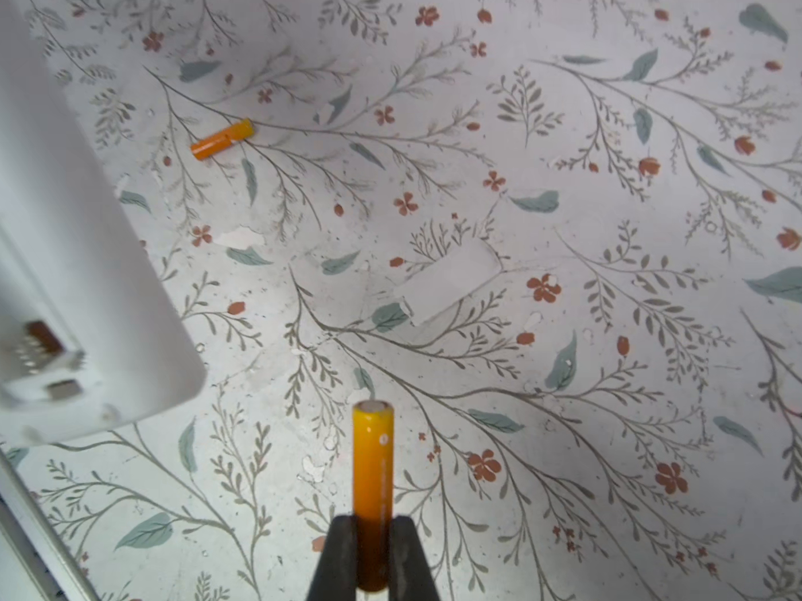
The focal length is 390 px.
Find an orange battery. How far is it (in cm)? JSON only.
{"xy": [372, 416], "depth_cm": 8.7}
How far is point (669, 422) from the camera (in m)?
0.193
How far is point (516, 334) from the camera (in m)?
0.212
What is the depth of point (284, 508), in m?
0.205
